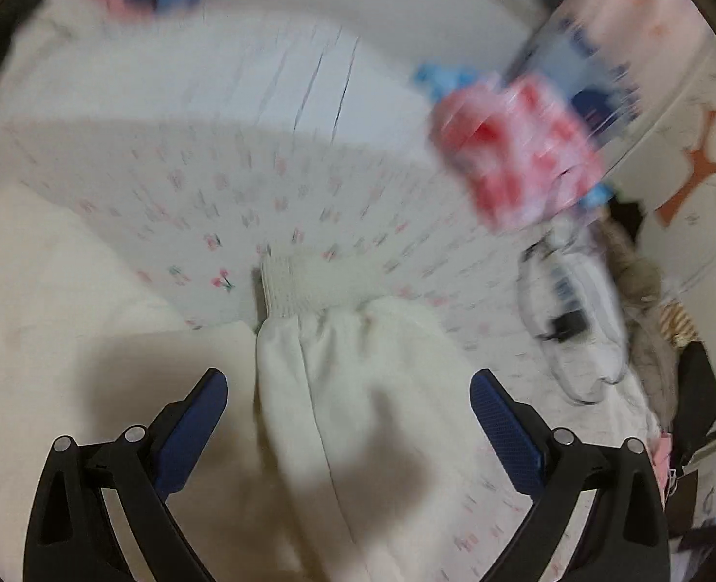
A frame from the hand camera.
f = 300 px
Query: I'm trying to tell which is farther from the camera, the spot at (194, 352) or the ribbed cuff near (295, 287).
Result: the ribbed cuff near (295, 287)
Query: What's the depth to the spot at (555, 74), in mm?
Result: 525 millimetres
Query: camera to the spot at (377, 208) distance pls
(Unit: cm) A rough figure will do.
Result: 30 centimetres
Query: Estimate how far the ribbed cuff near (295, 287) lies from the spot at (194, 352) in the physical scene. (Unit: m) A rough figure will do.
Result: 0.09 metres
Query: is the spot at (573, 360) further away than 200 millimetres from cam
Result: yes
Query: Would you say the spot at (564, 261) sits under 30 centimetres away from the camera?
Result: no
